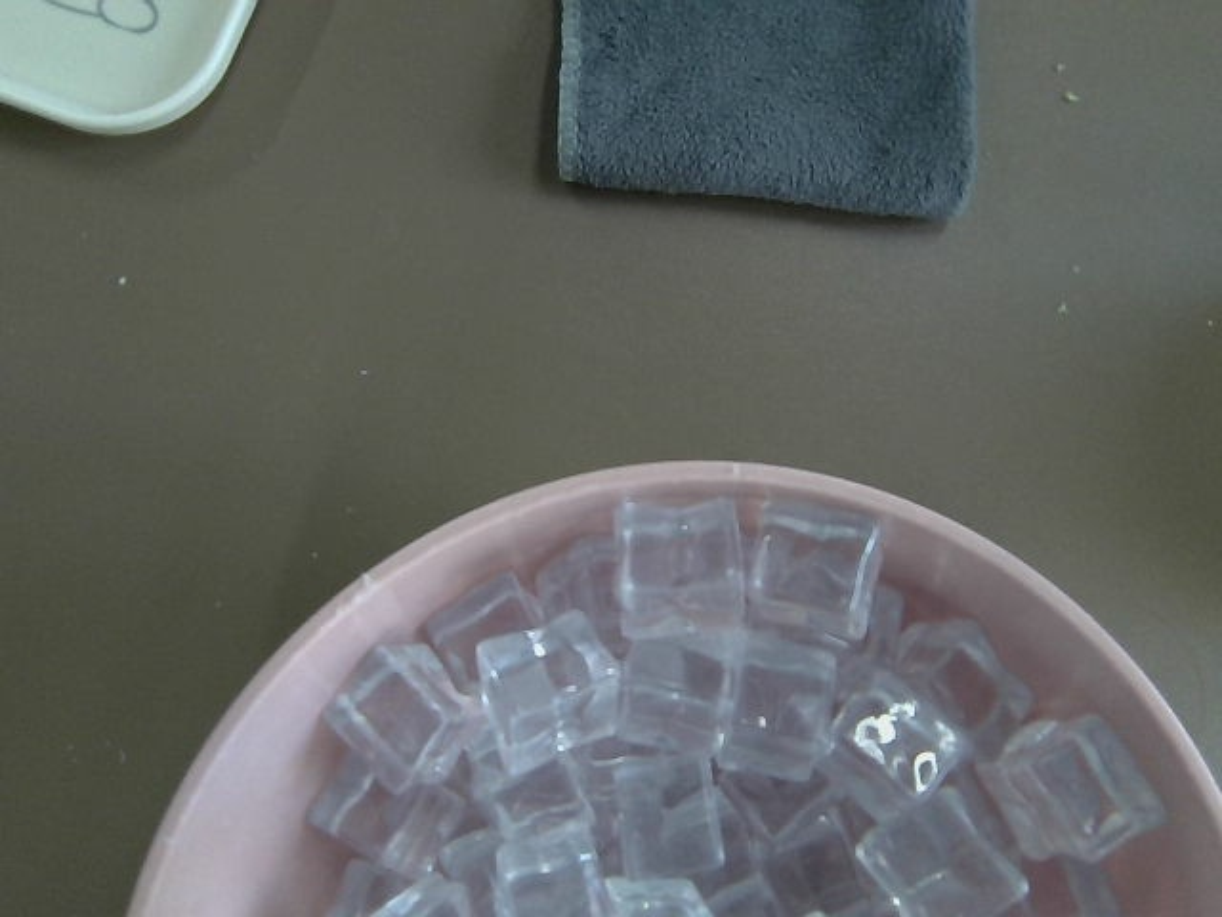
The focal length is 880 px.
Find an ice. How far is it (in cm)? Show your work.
Location: (680, 553)
Edges: (618, 570), (740, 565)
Apparent size = sqrt((740 - 618)^2 + (570 - 565)^2) = 122 px
Real size: about 2.4 cm
Distance from the camera = focal length * real size / apparent size = 880 * 2.4 / 122 = 17.3 cm
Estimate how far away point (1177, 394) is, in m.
0.268
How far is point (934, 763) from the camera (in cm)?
17.8
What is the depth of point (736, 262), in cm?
26.7
